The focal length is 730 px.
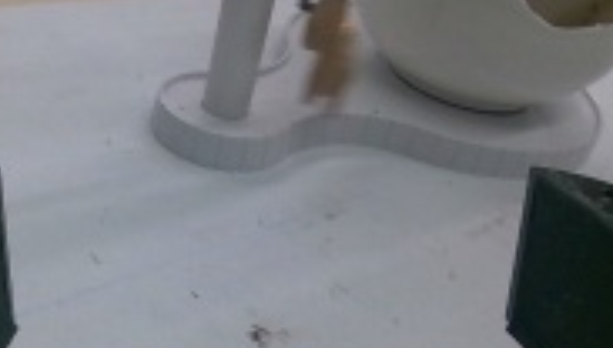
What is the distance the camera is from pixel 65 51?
1.130 feet

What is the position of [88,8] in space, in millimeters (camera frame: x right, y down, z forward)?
(-121, -92, 395)

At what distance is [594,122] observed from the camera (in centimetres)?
39.5

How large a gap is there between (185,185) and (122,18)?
159mm

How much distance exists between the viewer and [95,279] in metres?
0.220

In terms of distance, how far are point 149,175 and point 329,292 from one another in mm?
84

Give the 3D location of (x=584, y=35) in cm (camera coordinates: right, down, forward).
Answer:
(11.2, -5.7, 32.1)

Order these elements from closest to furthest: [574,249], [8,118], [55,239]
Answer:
[574,249]
[55,239]
[8,118]

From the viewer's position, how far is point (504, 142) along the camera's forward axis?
34.5cm

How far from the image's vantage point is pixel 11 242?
0.224m

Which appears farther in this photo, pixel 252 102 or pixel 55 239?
pixel 252 102

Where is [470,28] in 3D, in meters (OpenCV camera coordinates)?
(0.067, -0.061, 0.322)

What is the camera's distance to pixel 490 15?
1.034ft

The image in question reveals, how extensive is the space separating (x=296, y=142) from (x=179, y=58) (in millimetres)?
92

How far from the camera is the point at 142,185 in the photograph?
0.268m

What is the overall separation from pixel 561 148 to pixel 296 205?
0.470 ft

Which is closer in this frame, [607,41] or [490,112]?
[607,41]

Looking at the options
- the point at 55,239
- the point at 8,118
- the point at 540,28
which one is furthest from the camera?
the point at 540,28

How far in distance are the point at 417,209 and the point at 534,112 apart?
0.113 m

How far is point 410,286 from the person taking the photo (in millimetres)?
261

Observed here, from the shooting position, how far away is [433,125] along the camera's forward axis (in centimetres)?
34.2

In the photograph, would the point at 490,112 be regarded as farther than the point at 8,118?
Yes

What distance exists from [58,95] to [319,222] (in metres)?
0.128
